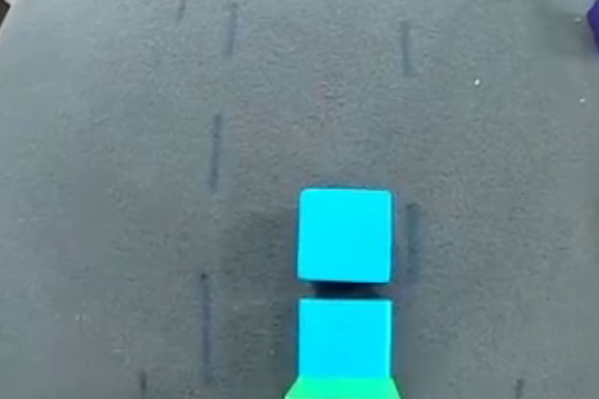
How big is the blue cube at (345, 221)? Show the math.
True size ≈ 3.0 cm
Opposite edges: (345, 189), (345, 281)
Size in the image = 281 - 189 = 92 px
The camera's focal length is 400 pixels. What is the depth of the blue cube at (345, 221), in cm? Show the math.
Distance from the camera = focal length · true size / size in the image = 400 · 3.0 / 92 = 13.0 cm
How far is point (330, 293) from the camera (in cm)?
15.7
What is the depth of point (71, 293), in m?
0.17
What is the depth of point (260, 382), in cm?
15.7
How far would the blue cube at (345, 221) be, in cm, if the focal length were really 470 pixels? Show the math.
Distance from the camera = focal length · true size / size in the image = 470 · 3.0 / 92 = 15.3 cm
